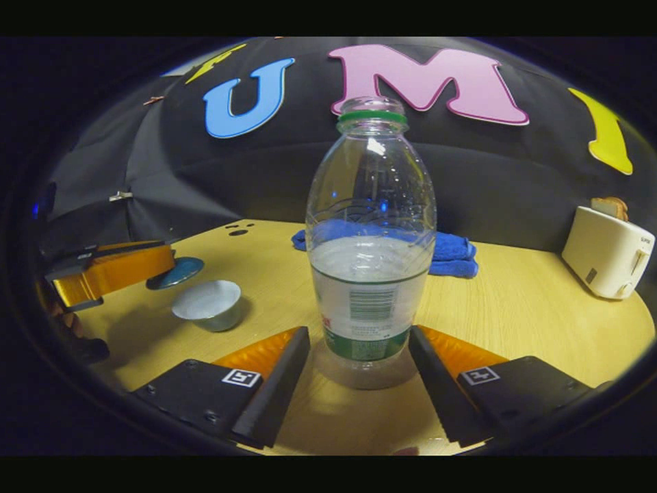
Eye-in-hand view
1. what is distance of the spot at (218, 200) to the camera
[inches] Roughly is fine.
Looking through the camera, the spot at (218, 200) is about 29 inches away.
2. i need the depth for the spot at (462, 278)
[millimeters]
The spot at (462, 278) appears at a camera distance of 289 millimeters.
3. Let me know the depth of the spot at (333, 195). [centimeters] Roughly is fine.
Looking through the camera, the spot at (333, 195) is about 10 centimeters away.
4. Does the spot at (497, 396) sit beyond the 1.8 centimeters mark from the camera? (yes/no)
Yes
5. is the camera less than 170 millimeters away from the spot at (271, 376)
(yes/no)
Yes
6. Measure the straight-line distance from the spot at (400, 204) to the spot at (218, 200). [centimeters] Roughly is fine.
A straight line from the spot at (400, 204) to the spot at (218, 200) would be 79 centimeters long.
